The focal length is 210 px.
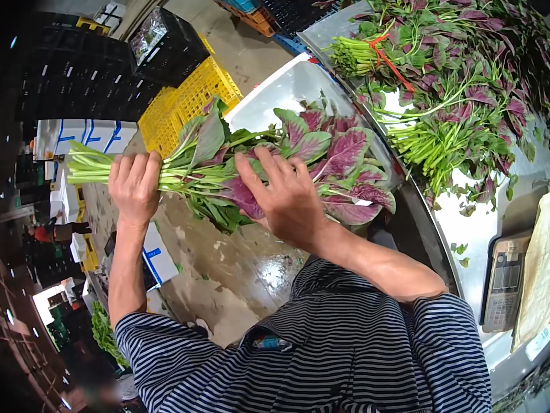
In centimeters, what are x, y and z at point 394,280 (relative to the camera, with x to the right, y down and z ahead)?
(16.2, 10.1, 24.6)

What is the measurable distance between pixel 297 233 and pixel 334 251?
0.056m

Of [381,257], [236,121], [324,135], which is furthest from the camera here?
[236,121]

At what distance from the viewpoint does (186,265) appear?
1805 mm

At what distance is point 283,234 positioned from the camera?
0.285 metres

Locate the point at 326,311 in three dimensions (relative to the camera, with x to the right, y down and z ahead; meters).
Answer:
(0.073, 0.152, 0.277)

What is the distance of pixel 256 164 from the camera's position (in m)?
0.291

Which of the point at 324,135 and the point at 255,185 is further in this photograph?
the point at 324,135

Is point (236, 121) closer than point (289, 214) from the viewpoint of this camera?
No

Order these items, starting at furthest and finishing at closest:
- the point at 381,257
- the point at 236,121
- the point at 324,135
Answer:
the point at 236,121 → the point at 324,135 → the point at 381,257

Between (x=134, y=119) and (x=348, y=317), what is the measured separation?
95.71 inches

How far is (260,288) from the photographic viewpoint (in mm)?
1601

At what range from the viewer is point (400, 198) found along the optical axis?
1.078 metres

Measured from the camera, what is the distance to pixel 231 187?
0.272 metres

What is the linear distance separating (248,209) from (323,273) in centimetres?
24.3

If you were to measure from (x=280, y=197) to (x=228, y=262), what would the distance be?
4.942 feet

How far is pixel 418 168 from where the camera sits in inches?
16.11

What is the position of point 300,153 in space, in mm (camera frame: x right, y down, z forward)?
(41, -88, 343)

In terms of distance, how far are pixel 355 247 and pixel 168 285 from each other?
225.8cm

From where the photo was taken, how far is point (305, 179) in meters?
0.292

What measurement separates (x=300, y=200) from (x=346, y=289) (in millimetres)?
202

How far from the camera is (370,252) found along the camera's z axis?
25.8 cm
